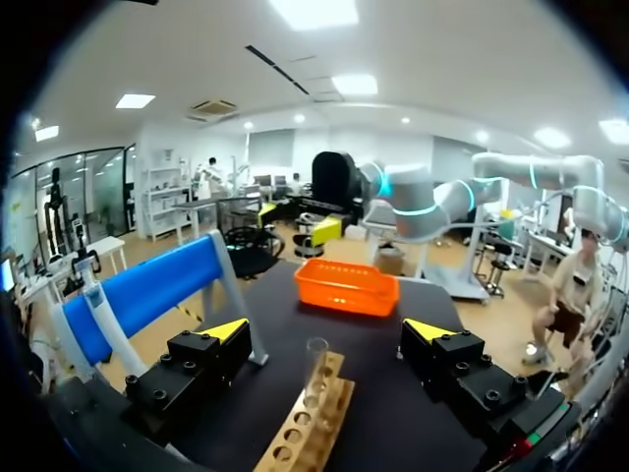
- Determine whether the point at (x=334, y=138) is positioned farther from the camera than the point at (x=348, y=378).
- Yes
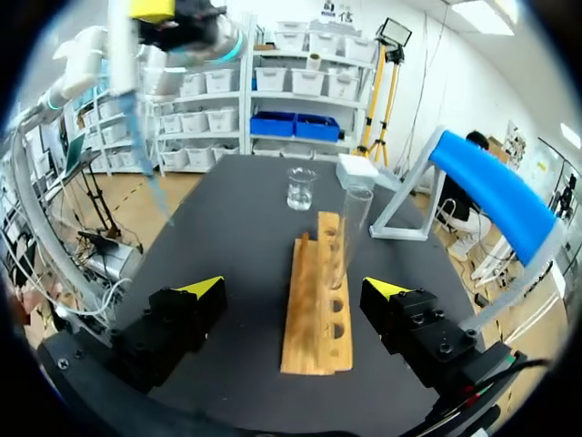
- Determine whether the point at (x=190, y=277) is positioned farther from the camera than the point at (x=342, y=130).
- No
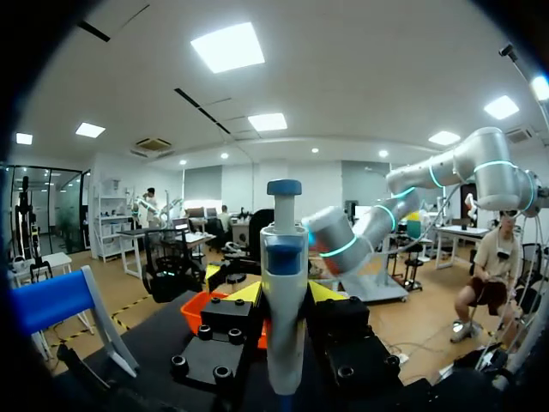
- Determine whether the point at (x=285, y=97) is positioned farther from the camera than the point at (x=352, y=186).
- No
